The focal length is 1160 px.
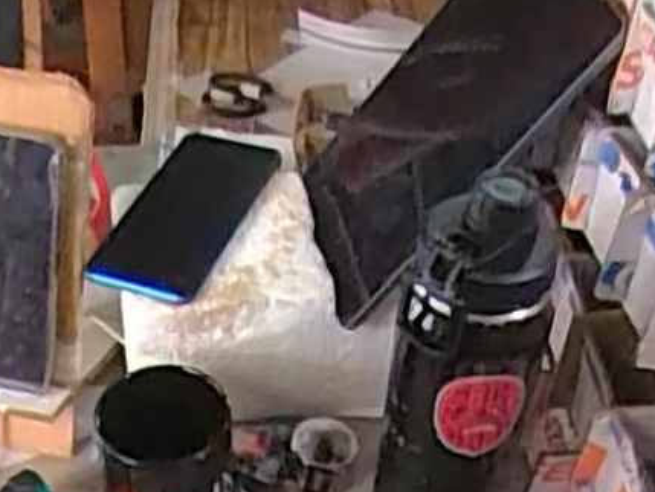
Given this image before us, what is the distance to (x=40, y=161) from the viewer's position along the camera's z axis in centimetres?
77.6

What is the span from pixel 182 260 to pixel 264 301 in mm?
72

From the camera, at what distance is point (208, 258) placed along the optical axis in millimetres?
790

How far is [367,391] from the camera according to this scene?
81.6 centimetres

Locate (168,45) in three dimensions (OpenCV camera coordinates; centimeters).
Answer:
(-18.3, -22.9, 133.2)

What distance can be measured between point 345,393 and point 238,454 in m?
0.092

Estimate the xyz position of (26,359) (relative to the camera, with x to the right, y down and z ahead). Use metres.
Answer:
(-0.210, 0.079, 0.794)

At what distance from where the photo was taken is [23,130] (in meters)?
0.757

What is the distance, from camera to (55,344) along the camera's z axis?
77.6 centimetres

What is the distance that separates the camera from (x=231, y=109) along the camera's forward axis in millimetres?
1239

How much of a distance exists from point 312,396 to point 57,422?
18.0 cm

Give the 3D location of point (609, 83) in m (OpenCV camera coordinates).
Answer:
(0.160, -0.092, 0.677)

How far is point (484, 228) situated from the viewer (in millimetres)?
580

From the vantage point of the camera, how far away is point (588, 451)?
2.194 ft

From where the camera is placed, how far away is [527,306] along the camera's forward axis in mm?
583
